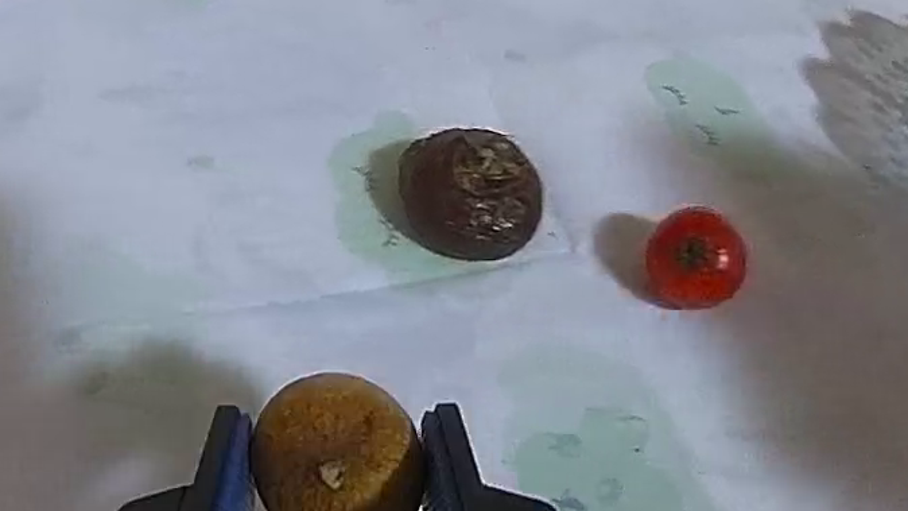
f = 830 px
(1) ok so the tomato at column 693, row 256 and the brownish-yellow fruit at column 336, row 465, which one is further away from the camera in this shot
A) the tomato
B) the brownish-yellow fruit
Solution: A)
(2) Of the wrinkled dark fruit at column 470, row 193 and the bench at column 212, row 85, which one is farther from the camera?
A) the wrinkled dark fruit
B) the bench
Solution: B)
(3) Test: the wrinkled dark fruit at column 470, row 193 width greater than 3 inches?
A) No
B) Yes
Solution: A)
